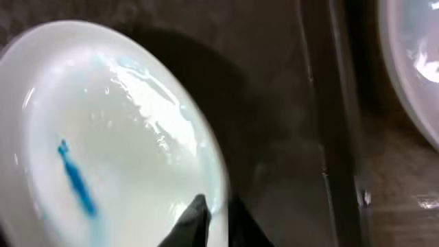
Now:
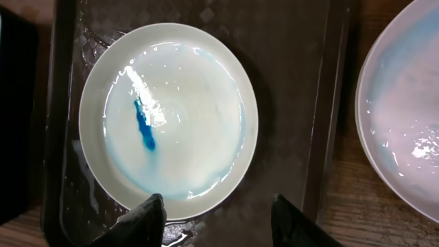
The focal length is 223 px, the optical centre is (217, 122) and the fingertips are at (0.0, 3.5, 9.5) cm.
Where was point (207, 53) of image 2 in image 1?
[133, 61]
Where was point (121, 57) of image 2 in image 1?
[19, 90]
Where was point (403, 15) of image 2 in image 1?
out of view
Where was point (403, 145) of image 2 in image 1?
out of view
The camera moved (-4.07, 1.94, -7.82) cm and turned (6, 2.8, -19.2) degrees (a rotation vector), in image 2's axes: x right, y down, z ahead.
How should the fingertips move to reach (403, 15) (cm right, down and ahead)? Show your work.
Same point in image 1: out of view, so can't triangulate
Depth by eye ≈ 16.1 cm
Right of the camera ≈ 13.6 cm
Down from the camera ≈ -7.8 cm
Offset = (right, down, depth) - fingertips = (13.6, -7.8, 16.1) - (0.0, 3.5, 9.5) = (13.6, -11.3, 6.6) cm
Would closing now pinch that exact spot? no
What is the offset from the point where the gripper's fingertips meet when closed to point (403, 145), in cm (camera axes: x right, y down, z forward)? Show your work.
Same point in image 1: out of view, so can't triangulate
Depth by eye ≈ 17.8 cm
Right of the camera ≈ 15.0 cm
Down from the camera ≈ 1.8 cm
Offset = (right, down, depth) - fingertips = (15.0, 1.8, 17.8) - (0.0, 3.5, 9.5) = (15.0, -1.7, 8.3) cm
Would closing now pinch that exact spot? no
